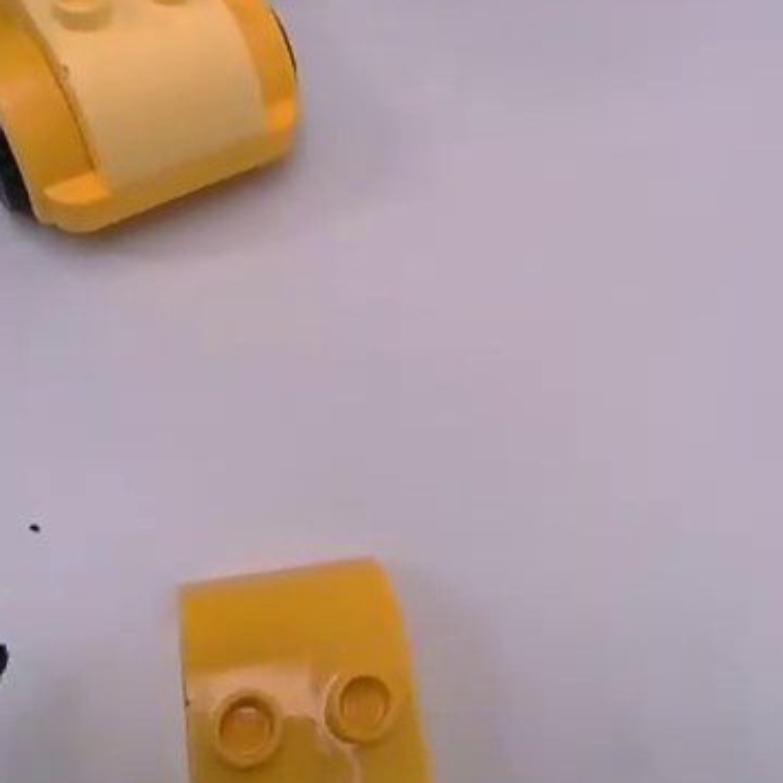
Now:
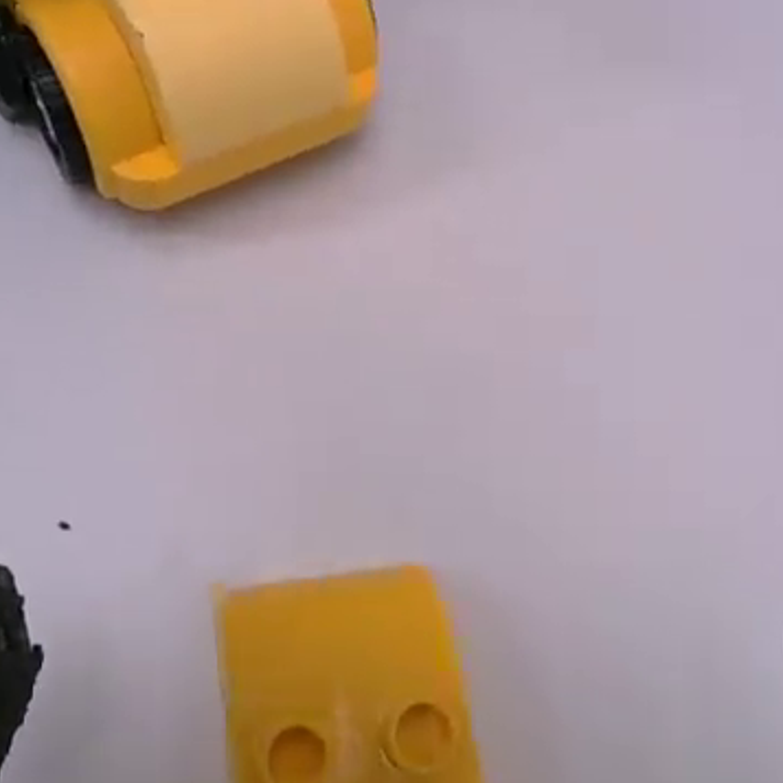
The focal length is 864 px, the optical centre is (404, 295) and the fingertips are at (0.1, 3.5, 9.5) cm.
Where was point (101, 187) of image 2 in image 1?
[38, 212]
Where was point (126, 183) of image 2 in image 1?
[59, 206]
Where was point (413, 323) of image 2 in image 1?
[349, 334]
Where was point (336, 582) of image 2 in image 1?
[289, 573]
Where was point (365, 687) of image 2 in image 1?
[311, 663]
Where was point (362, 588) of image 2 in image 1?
[312, 577]
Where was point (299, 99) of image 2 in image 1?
[219, 127]
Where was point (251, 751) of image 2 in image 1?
[206, 728]
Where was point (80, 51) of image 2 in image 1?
[13, 86]
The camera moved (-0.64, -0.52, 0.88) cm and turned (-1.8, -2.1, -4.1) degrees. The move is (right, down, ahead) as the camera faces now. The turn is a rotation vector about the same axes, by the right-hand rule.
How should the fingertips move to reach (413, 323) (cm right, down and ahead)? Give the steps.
In image 1: (349, 334)
Lens distortion: small
Corrected for the turn = (349, 334) rotated by (1.8, 2.1, 4.1) degrees = (379, 304)
Parallax in x = 379 - 413 = -34 px
Pixels from centre = 379 - 404 = -25 px
Depth = (focal length * move right - pixels from centre * move ahead) / parallax = (864 * (-0.64) - (-25) * 0.88) / (-34) = (-552.96 - (-22)) / (-34) = -530.96 / (-34) = 15.6 cm
Right of the camera = (x - centre x) * depth / focal length = (413 - 404) * 15.6 / 864 = 0.2 cm
Down from the camera = (y - centre y) * depth / focal length = (323 - 295) * 15.6 / 864 = 0.5 cm
Offset = (right, down, depth) - fingertips = (0.2, 0.5, 15.6) - (0.1, 3.5, 9.5) = (0.1, -3.0, 6.1) cm
Between the fingers? no
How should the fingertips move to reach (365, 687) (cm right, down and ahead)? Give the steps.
In image 1: (311, 663)
Lens distortion: small
Corrected for the turn = (311, 663) rotated by (1.8, 2.1, 4.1) degrees = (319, 624)
Parallax in y = 624 - 687 = -63 px
Pixels from centre = 624 - 295 = 329 px
Depth = (focal length * move down - pixels from centre * move ahead) / parallax = (864 * (-0.52) - 329 * 0.88) / (-63) = (-449.28 - 289.52) / (-63) = -738.8 / (-63) = 11.7 cm
Right of the camera = (x - centre x) * depth / focal length = (365 - 404) * 11.7 / 864 = -0.5 cm
Down from the camera = (y - centre y) * depth / focal length = (687 - 295) * 11.7 / 864 = 5.3 cm
Offset = (right, down, depth) - fingertips = (-0.5, 5.3, 11.7) - (0.1, 3.5, 9.5) = (-0.6, 1.8, 2.2) cm
Between the fingers? no
